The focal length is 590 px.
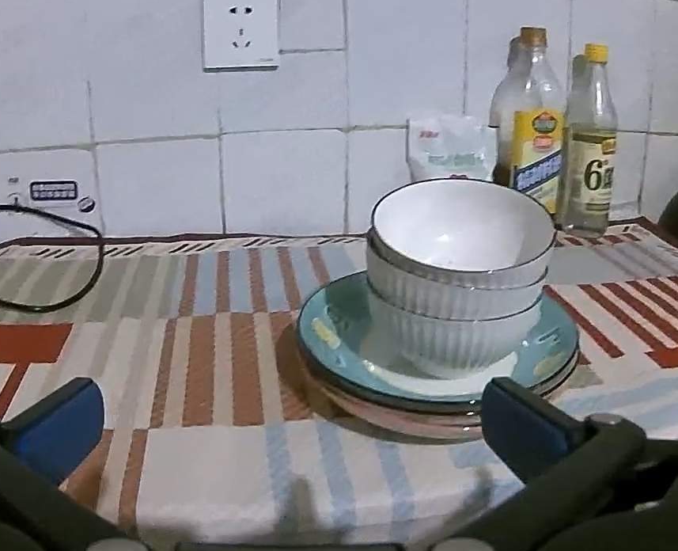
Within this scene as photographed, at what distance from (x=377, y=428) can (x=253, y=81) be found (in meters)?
0.437

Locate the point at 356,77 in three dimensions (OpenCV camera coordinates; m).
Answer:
(0.023, -0.231, 0.668)

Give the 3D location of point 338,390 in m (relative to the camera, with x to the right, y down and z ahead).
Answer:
(0.000, 0.069, 0.349)

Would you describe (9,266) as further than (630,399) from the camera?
Yes

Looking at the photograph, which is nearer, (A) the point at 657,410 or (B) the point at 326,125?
(A) the point at 657,410

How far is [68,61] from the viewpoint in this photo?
0.596 metres

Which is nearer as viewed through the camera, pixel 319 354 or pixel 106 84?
pixel 319 354

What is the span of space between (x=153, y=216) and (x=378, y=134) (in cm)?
29.0

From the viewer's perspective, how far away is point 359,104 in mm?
681

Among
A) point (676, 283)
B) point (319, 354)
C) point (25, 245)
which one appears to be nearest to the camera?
point (319, 354)

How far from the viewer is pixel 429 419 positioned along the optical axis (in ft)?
1.102

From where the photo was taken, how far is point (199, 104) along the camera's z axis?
64.7cm

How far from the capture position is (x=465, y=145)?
27.64 inches

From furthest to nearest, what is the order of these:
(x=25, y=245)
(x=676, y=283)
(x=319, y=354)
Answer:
(x=25, y=245) → (x=676, y=283) → (x=319, y=354)

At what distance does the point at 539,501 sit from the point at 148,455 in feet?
1.047

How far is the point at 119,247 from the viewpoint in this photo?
2.191ft

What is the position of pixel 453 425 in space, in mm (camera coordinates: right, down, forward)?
(69, 89, 339)

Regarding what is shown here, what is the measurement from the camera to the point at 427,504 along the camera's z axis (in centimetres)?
32.5

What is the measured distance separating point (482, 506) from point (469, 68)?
20.98 inches

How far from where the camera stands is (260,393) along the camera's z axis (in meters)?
0.413

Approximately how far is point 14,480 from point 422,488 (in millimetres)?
289

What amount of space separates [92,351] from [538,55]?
589 millimetres

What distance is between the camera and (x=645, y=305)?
1.781 feet
